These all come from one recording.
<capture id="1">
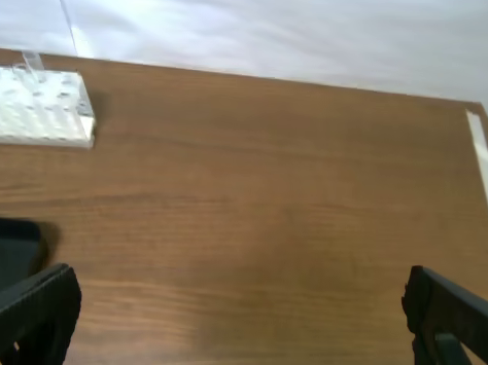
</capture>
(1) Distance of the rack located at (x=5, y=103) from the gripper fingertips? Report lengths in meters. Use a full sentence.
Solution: The Euclidean distance from the gripper fingertips to the rack located at (x=5, y=103) is 0.433 m.
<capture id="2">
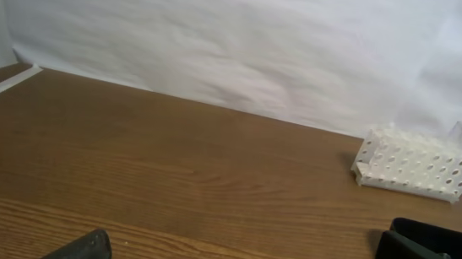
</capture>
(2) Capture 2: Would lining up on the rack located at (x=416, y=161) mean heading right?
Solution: yep
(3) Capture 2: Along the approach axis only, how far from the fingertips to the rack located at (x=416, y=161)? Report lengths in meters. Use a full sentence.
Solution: The fingertips would draw level with the rack located at (x=416, y=161) after a forward move of 0.330 m.
